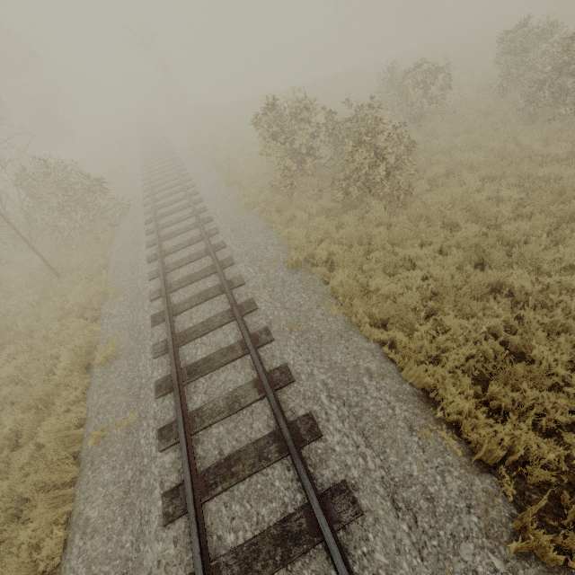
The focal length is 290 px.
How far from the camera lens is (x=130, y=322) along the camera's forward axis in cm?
756

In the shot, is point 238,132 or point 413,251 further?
point 238,132

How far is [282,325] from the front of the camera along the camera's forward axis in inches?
241

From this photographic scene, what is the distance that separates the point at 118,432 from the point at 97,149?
3253cm

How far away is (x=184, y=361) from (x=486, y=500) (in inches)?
209

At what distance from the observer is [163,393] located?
5477 millimetres

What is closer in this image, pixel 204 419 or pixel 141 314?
pixel 204 419

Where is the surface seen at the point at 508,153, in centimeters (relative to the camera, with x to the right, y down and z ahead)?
(741, -451, 966)

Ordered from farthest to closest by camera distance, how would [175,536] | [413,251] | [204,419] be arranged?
[413,251], [204,419], [175,536]

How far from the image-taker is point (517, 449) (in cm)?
394

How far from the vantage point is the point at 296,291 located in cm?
696

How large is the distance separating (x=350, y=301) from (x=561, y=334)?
12.0ft

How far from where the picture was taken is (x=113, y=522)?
429 cm

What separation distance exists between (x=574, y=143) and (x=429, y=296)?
7.41 metres

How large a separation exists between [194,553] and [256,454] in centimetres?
129

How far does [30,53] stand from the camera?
22406mm

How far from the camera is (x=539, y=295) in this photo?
563cm

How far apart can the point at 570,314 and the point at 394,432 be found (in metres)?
4.01

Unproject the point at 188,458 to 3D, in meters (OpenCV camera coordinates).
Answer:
(-1.50, 2.58, 4.34)

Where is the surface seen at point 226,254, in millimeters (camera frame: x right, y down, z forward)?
(-1806, -977, 8562)

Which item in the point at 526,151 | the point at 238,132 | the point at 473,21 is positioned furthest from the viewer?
the point at 473,21

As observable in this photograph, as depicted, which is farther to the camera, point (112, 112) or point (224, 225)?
point (112, 112)

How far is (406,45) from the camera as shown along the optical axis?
32938mm
